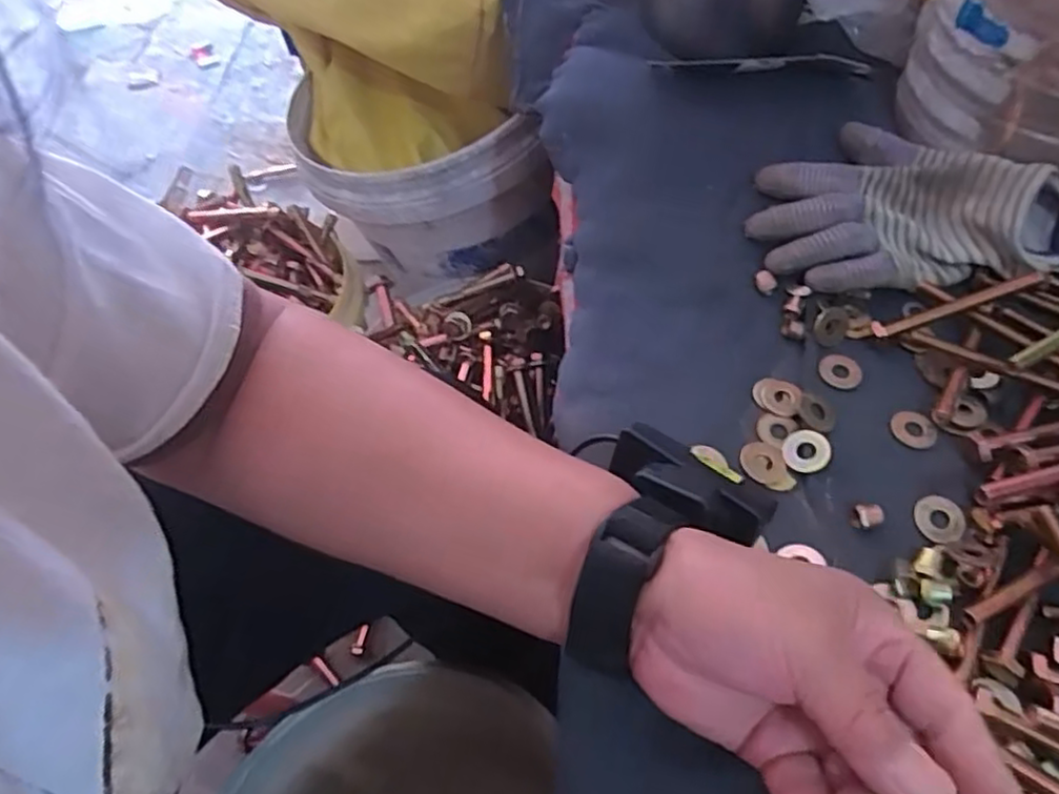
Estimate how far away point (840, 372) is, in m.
0.420
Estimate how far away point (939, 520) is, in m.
0.365
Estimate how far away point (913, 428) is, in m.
0.395
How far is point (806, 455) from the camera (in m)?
0.379
